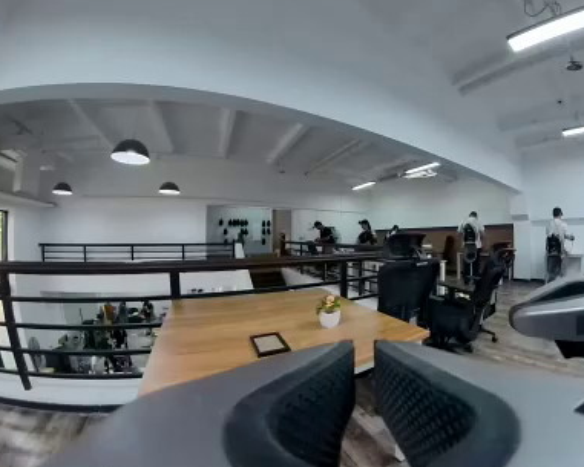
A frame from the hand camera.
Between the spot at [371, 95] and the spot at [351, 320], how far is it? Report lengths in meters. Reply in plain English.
About 2.15 m.
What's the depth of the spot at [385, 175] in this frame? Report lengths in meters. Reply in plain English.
It's roughly 5.22 m from the lens.
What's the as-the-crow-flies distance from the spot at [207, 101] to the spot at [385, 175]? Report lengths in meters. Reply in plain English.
Close to 4.63 m.
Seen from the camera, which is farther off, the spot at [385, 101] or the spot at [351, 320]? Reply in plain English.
Looks like the spot at [385, 101].
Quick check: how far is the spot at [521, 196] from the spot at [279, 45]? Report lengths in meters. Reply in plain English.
~5.45 m
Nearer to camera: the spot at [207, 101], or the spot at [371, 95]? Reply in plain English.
The spot at [207, 101] is the nearer one.
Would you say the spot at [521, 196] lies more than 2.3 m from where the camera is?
yes
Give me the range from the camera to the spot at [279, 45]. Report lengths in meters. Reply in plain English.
Roughly 1.74 m.
